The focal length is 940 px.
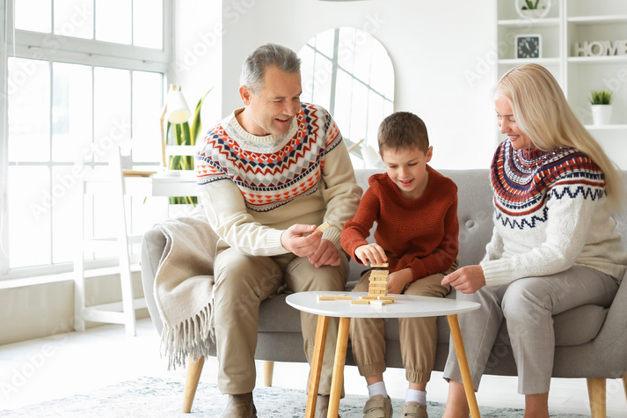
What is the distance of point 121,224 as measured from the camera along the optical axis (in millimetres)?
4399

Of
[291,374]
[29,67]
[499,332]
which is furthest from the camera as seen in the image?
[29,67]

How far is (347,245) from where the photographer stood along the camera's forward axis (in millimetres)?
2413

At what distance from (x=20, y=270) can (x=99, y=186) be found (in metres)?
0.56

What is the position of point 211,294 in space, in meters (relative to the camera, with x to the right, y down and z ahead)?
(-0.29, 0.24, 2.61)

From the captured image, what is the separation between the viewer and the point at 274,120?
2580 millimetres

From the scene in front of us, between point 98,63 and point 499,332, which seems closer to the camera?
point 499,332

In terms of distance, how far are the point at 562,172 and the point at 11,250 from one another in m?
3.00

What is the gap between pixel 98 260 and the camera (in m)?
5.00

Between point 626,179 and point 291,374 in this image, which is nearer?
point 626,179

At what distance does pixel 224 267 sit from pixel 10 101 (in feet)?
7.71

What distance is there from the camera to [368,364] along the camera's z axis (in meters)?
2.46

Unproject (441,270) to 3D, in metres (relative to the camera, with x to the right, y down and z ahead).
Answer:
(0.34, 0.16, 2.53)

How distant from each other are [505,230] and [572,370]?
0.40 m

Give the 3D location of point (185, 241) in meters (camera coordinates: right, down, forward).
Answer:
(-0.38, 0.10, 2.76)

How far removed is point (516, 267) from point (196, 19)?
3.69 metres

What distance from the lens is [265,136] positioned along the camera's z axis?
2.66 meters

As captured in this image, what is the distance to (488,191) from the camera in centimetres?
294

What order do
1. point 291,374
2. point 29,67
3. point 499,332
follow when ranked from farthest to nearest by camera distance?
point 29,67 > point 291,374 > point 499,332

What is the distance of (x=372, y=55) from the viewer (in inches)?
225

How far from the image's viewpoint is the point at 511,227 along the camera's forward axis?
2509mm

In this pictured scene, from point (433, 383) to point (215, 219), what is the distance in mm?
1143
